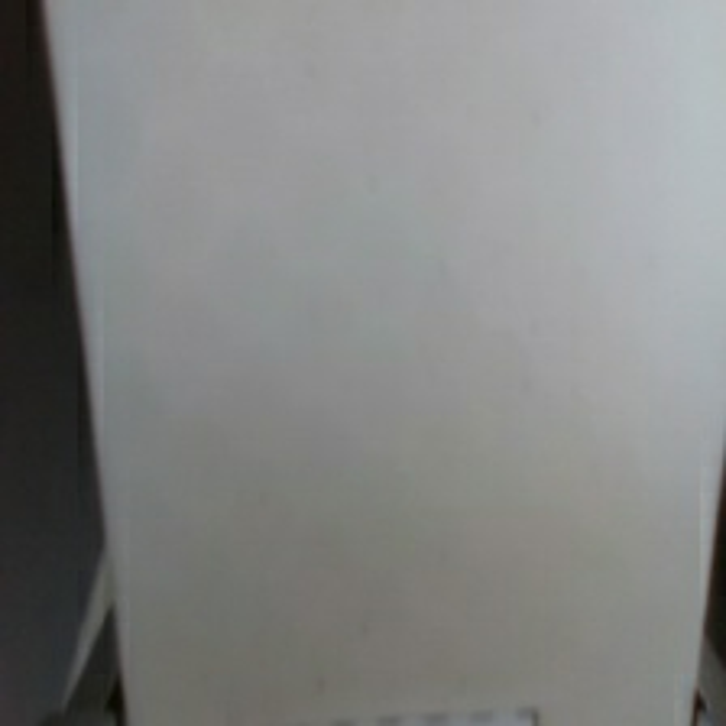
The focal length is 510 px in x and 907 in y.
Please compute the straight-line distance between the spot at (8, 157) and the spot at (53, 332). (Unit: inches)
1.5 inches
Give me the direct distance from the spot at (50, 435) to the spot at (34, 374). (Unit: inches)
0.6 inches
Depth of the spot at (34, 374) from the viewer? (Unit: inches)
7.9 inches
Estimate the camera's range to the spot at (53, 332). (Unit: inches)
7.8 inches
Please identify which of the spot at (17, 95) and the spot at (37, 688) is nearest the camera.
The spot at (17, 95)
